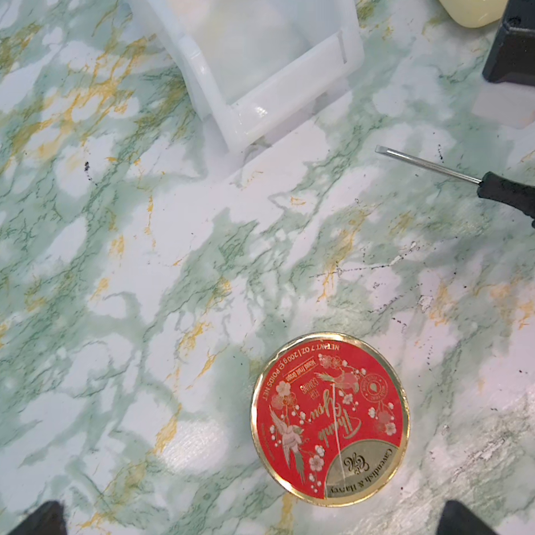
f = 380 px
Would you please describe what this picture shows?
A round red tin with gold trim and floral decoration sits on a green and white marble-patterned surface, with a screwdriver and a white plastic container nearby.
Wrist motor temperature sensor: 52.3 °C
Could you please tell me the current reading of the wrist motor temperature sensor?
52.3 °C
Please determine how far apart the bin at (288, 91) and the round red tin at (329, 419) are. Give it in centimetres. Round it.
22 cm
Jaw opening for the round red tin at (329, 419), in centimetres? Round it.
10 cm
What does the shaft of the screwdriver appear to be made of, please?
Metal.
the bin at (288, 91) vs the round red tin at (329, 419), which is further away
the bin
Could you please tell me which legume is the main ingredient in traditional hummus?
Chickpeas.
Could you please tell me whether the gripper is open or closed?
It is open.
